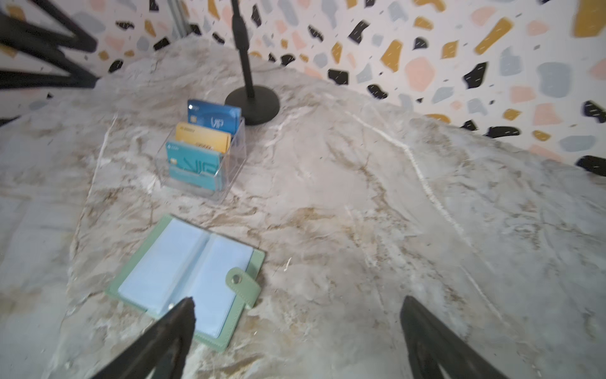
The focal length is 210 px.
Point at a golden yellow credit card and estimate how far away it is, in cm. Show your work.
Position in the image: (209, 138)
Edge pixels: (176, 130), (230, 144)
Size in the image = √((230 − 176)² + (144 − 130)²) = 56 px
Physical size ≈ 8.8 cm
Distance from the camera = focal length × physical size ÷ size in the image = 210 × 8.8 ÷ 56 = 33.0 cm
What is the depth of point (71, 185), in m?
0.337
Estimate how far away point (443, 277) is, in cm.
26.3
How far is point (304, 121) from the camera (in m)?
0.426
